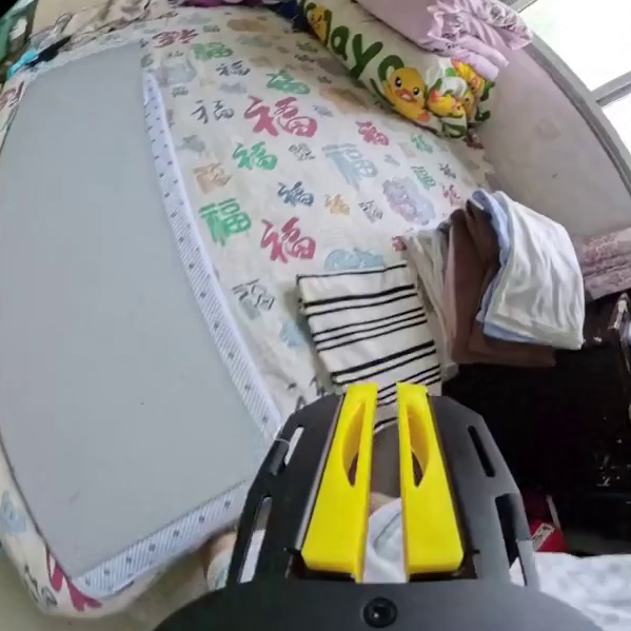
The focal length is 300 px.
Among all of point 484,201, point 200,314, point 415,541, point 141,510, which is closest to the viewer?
point 415,541

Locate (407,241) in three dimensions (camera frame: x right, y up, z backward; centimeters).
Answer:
(23.1, 20.0, -75.2)

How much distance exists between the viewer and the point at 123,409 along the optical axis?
16.41 inches

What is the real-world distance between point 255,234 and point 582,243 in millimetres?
1206

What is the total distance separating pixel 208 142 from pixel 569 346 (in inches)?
40.50

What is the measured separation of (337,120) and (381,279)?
59.5 cm

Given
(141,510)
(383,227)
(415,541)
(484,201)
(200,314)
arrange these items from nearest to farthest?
(415,541)
(141,510)
(200,314)
(484,201)
(383,227)

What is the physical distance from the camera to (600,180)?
2.630 ft

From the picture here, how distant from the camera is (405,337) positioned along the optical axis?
63.9cm

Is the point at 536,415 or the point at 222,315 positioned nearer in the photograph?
the point at 222,315

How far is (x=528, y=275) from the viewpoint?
1.840 ft

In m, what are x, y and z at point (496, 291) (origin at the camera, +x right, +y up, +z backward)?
(0.394, 0.070, -0.578)

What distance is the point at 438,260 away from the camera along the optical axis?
721 millimetres

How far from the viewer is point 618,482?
475 millimetres

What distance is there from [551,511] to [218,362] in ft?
3.542

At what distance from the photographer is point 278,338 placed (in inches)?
21.82

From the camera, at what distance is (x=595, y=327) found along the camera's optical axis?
605 millimetres

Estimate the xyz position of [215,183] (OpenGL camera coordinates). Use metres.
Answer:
(-0.230, 0.295, -0.634)

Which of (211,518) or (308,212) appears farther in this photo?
(308,212)

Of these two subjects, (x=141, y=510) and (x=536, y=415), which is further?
(x=536, y=415)

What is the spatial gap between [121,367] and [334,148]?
0.752 meters

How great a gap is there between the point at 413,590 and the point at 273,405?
48.3cm

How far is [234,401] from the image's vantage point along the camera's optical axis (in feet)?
1.575
